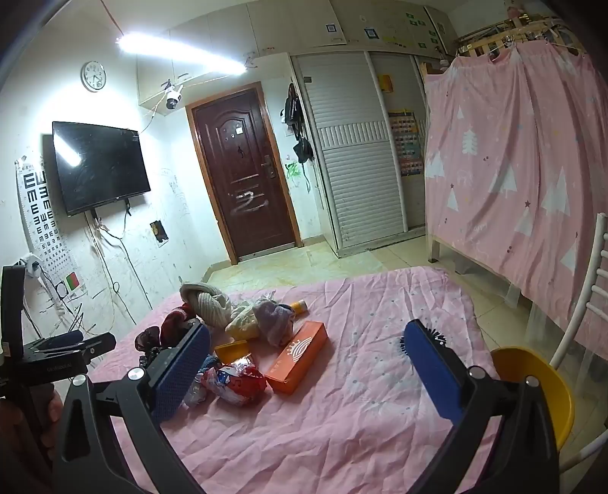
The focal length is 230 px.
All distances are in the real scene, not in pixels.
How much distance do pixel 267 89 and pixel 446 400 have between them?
9.232 feet

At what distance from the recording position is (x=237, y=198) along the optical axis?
8.347ft

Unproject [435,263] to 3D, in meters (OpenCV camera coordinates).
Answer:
(1.074, 0.030, 1.715)

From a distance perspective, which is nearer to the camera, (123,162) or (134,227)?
(123,162)

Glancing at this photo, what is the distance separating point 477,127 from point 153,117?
276.6cm

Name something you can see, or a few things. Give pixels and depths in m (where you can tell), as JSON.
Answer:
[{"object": "small yellow cup", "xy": [232, 350], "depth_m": 0.243}, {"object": "white chair", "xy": [585, 289]}, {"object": "orange box", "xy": [298, 355], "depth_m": 0.225}, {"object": "pink curtained bunk", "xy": [513, 160]}, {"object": "yellow bin", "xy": [555, 394]}]

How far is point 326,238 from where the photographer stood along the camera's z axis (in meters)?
2.552

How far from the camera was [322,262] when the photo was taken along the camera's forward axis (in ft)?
7.471

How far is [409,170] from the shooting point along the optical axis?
6.752ft

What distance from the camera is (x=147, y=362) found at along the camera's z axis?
24.0 centimetres

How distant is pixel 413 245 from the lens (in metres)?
2.115

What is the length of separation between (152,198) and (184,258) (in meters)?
0.689

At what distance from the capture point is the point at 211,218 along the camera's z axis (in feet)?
8.380

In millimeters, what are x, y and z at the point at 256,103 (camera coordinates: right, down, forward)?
(-539, -1751, 2148)

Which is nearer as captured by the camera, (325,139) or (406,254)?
(325,139)

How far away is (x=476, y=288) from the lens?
49.97 inches

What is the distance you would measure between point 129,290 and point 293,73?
2138 millimetres

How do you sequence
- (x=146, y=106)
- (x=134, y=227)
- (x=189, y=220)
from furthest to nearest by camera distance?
(x=189, y=220) → (x=146, y=106) → (x=134, y=227)
